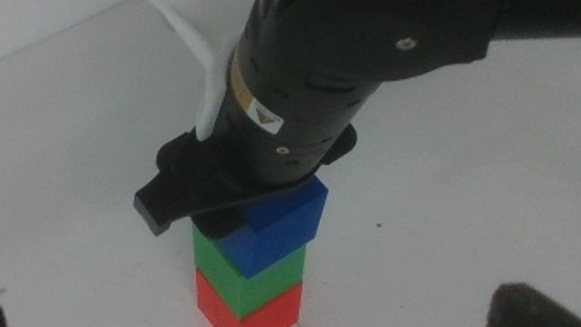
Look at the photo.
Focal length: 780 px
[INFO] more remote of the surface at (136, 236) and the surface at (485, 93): The surface at (485, 93)
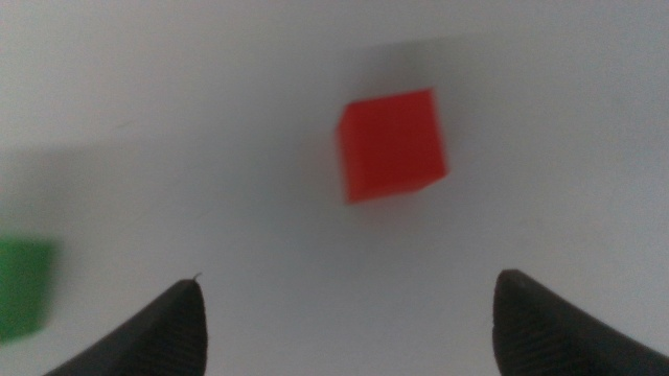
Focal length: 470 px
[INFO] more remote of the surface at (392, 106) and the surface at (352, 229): The surface at (352, 229)
